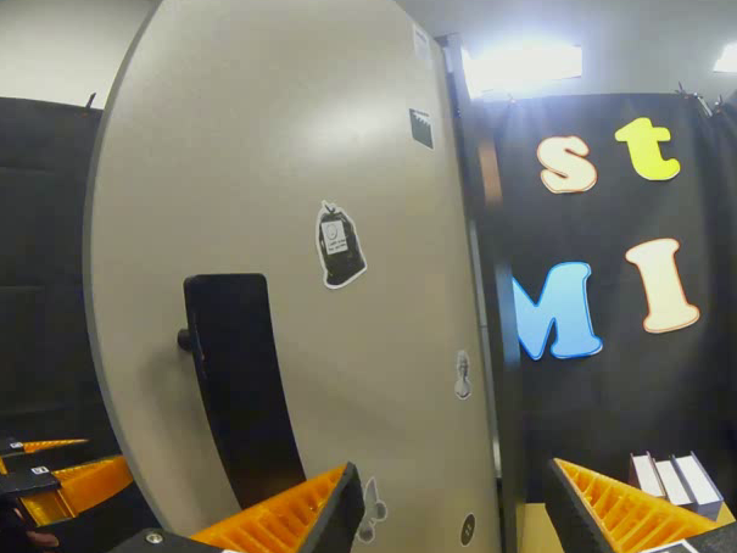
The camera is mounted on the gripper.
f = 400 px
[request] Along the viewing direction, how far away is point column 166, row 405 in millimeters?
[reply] around 126 millimetres
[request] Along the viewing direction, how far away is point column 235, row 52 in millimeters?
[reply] around 165 millimetres
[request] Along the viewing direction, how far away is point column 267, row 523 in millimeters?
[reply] around 96 millimetres
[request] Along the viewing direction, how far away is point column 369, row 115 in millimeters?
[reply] around 267 millimetres
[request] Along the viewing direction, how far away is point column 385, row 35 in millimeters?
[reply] around 298 millimetres
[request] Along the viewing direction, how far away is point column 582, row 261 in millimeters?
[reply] around 929 millimetres
